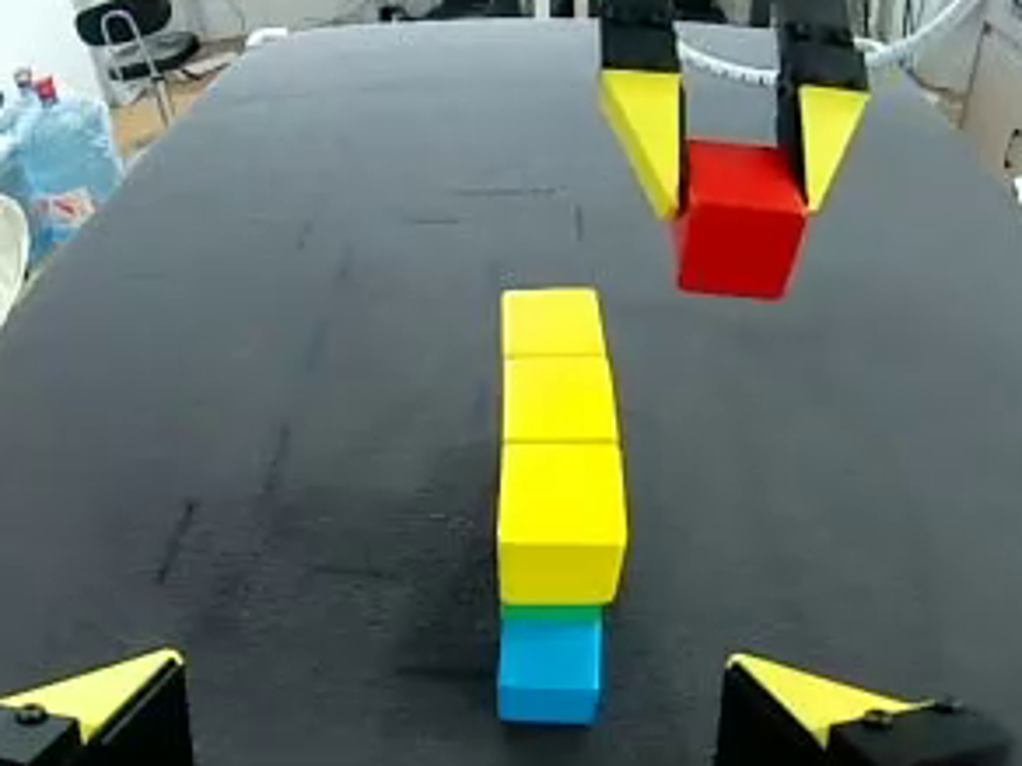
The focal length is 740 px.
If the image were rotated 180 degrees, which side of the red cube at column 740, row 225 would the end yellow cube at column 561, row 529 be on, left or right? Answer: right
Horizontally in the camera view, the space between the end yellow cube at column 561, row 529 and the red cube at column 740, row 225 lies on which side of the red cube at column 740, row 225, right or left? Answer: left
